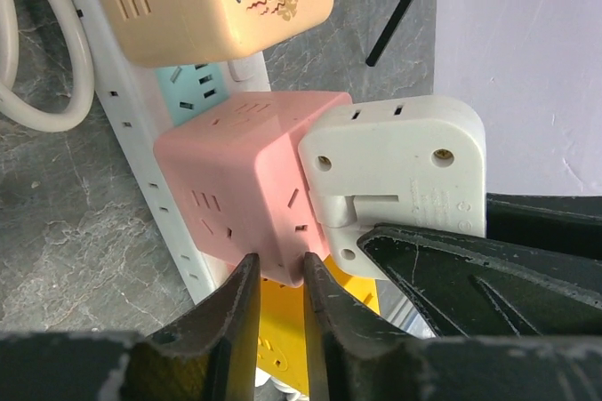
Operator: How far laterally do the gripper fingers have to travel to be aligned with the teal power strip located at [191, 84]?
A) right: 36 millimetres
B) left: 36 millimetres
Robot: B) left: 36 millimetres
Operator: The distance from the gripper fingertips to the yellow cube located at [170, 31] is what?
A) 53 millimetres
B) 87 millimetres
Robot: B) 87 millimetres
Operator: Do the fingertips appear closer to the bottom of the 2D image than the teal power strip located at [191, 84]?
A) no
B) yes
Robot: B) yes
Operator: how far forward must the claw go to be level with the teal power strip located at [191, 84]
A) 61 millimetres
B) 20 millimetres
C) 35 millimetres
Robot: A) 61 millimetres
